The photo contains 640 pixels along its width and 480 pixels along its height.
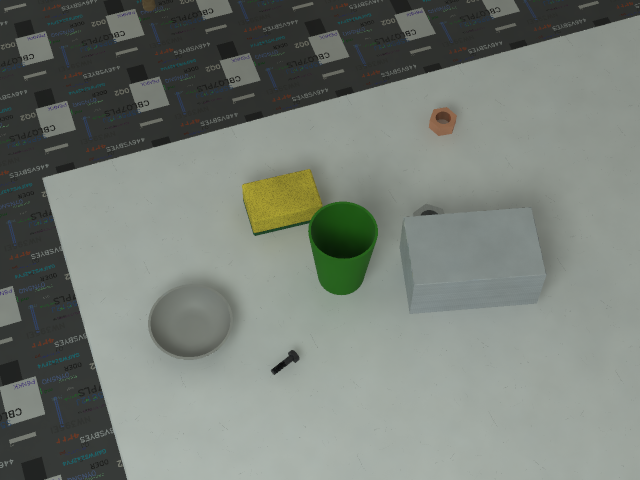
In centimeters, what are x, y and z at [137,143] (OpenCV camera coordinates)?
(-38.3, -20.3, 263.0)

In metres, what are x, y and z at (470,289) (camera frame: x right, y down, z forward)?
(0.177, 0.058, 1.475)

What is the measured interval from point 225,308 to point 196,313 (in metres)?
0.040

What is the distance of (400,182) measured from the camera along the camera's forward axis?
1.614 metres

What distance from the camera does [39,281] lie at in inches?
96.68

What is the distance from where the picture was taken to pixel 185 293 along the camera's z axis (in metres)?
1.505

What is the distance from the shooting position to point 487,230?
1.492 metres

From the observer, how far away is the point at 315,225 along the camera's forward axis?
1.473m

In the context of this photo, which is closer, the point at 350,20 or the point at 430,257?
the point at 430,257

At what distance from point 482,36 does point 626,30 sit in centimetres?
105.5

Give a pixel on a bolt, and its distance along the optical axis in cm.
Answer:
(286, 361), 146.8 cm

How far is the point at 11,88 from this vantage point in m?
2.702

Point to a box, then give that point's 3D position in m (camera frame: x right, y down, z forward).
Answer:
(471, 260), at (0.178, 0.024, 1.470)

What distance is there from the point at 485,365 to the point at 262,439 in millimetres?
278

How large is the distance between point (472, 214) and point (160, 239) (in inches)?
15.31

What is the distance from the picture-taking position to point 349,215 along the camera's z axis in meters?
1.488

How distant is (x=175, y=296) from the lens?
150.2 cm

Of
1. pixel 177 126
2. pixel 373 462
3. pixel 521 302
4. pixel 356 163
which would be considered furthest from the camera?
pixel 177 126
